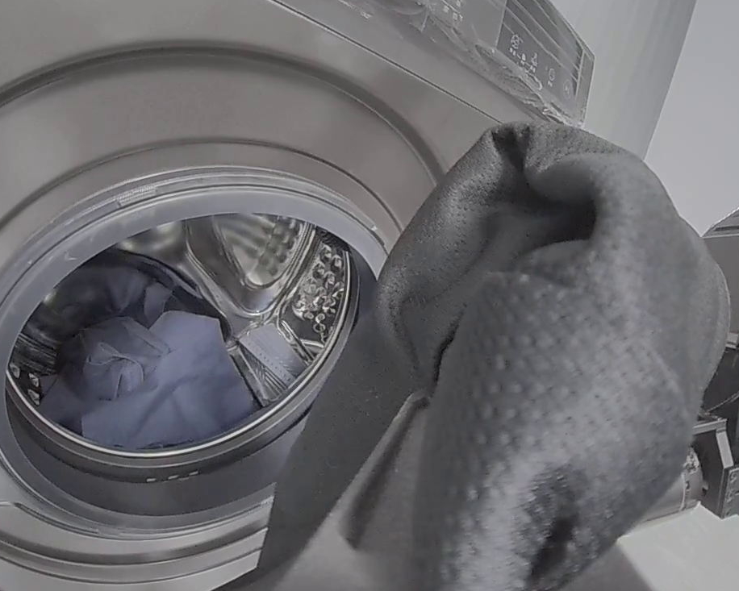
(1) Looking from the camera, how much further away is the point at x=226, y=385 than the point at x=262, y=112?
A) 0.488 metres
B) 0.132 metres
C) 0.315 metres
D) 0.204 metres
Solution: C
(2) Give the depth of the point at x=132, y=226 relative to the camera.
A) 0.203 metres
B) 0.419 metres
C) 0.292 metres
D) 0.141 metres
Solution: A
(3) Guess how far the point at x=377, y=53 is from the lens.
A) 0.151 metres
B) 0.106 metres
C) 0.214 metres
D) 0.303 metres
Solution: C
